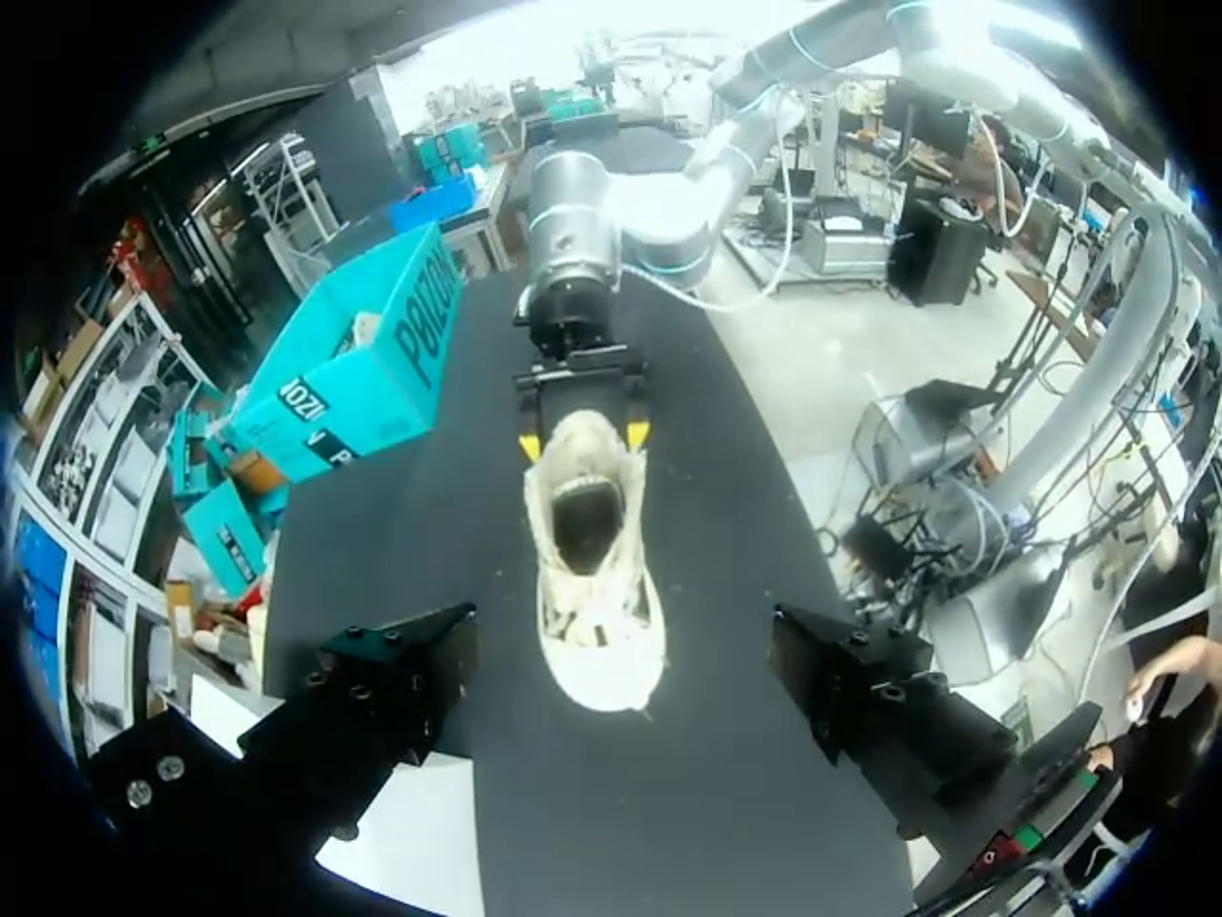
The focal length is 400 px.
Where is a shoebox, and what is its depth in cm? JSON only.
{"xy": [333, 400], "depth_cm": 39.1}
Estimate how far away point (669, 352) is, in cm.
49.3
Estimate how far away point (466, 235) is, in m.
1.175
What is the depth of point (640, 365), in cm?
38.4
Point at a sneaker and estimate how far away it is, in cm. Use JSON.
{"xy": [600, 610], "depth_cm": 25.9}
